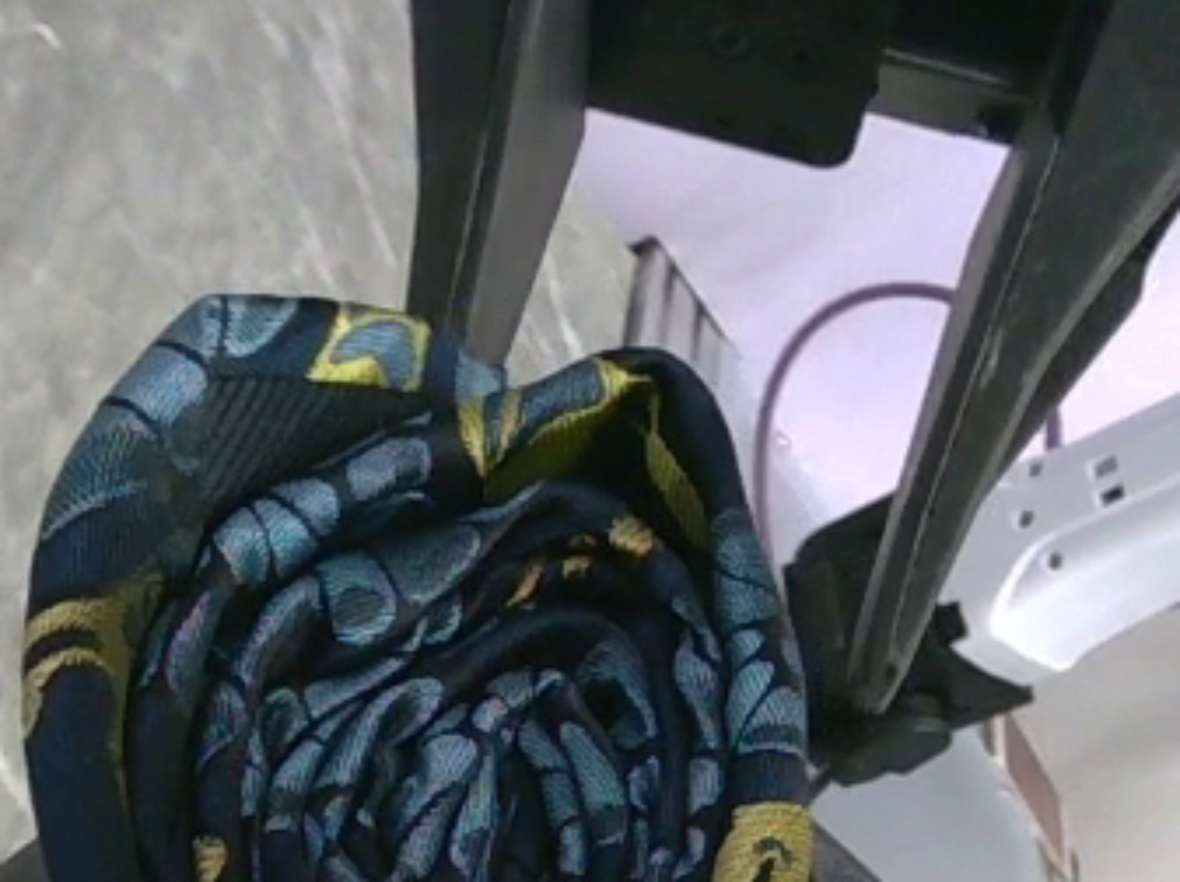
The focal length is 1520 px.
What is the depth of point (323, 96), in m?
0.555
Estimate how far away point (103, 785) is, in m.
0.099
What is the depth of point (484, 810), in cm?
11.7
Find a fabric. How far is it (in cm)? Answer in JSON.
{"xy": [418, 677], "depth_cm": 12.4}
